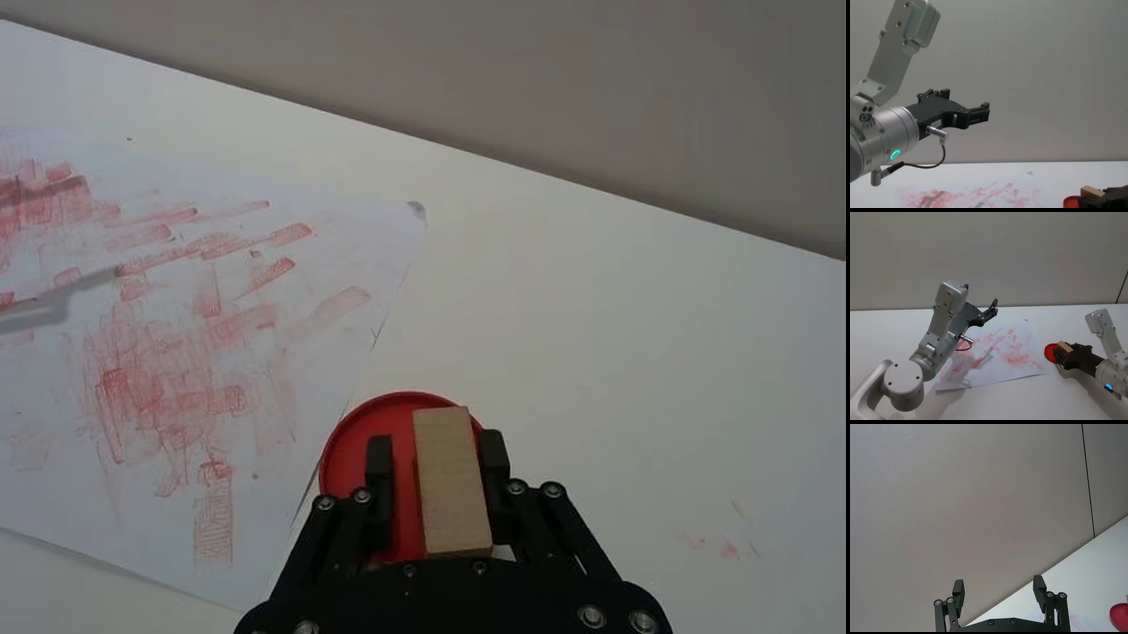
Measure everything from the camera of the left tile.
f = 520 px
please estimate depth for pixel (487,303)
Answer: 10.1 in.
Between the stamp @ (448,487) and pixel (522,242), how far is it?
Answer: 6.4 in.
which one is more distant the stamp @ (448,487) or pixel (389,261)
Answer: Pixel (389,261).
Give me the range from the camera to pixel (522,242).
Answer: 11.0 in.
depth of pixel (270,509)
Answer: 7.3 in.
